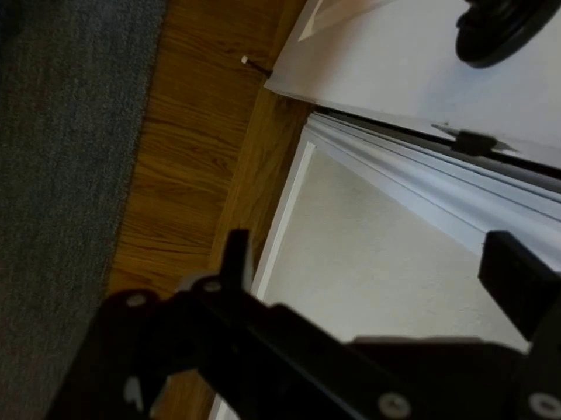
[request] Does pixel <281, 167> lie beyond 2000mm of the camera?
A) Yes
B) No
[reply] B
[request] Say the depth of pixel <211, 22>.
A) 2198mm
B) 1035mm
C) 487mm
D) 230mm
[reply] B
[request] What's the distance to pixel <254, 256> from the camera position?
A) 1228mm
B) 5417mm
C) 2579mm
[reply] A
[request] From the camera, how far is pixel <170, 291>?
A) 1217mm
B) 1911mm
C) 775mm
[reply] A
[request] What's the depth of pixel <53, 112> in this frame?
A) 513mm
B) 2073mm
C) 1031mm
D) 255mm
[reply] C
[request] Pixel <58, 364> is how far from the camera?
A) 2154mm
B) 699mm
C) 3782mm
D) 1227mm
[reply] D
